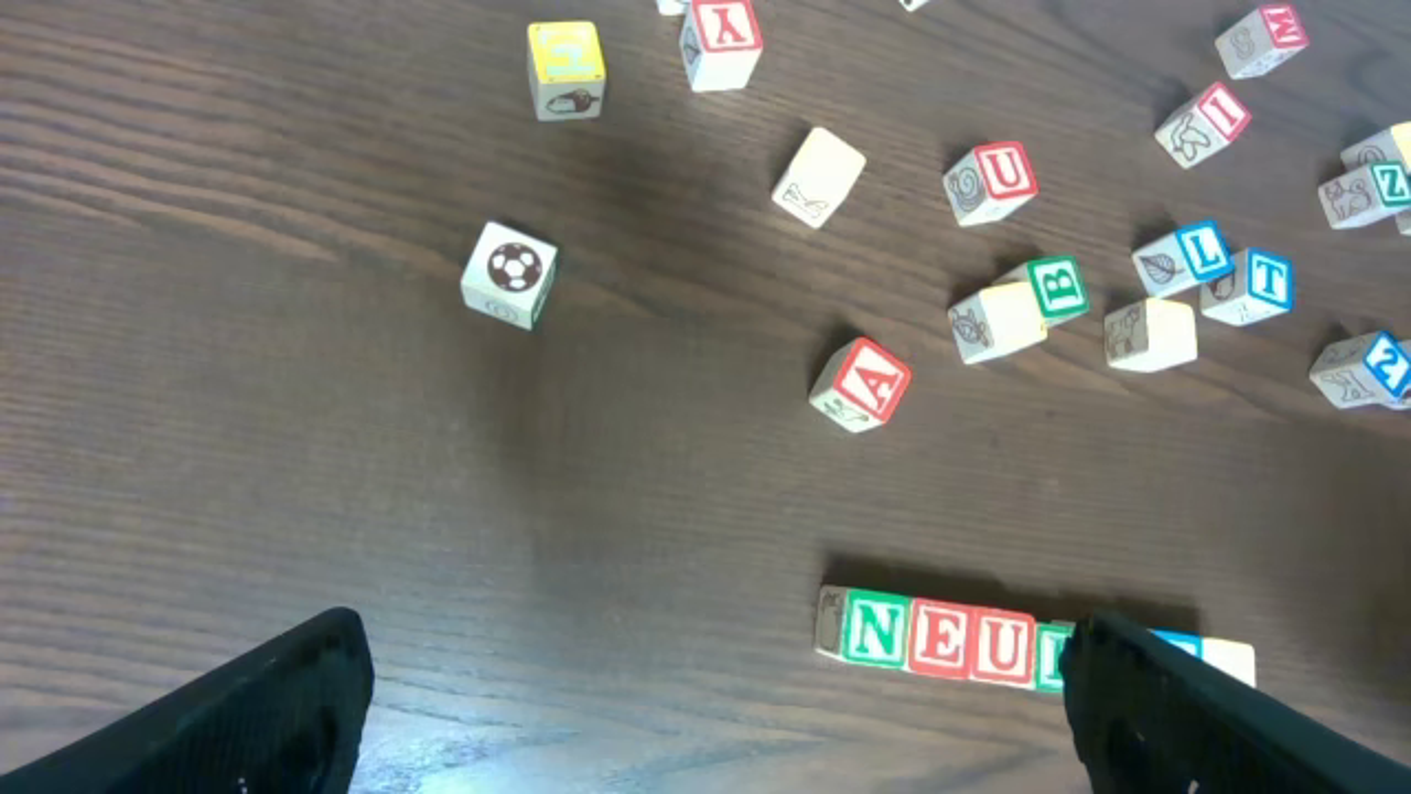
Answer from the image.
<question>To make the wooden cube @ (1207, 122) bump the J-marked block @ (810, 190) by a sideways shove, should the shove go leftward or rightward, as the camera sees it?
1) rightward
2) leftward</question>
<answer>2</answer>
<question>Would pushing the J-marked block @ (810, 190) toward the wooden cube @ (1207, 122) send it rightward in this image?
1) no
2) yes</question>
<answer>2</answer>
